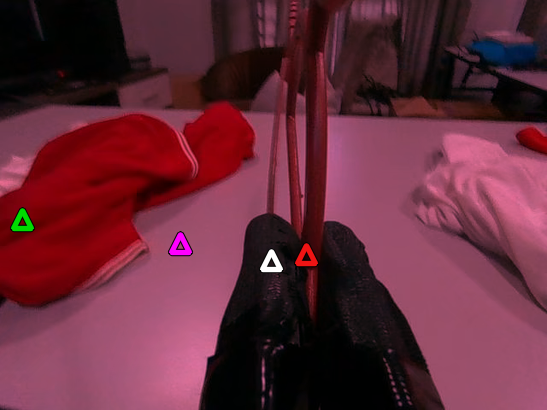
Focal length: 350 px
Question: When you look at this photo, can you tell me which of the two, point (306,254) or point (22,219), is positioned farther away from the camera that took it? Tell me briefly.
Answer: Looks like point (22,219).

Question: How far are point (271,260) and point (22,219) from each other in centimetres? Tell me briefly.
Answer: I get 29.6 cm.

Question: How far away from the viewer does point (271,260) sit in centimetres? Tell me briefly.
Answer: It's roughly 6.9 cm from the lens.

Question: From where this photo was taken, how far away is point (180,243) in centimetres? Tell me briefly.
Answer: It's 34.7 cm away.

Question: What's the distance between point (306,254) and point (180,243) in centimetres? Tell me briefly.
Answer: Straight line: 28.8 cm.

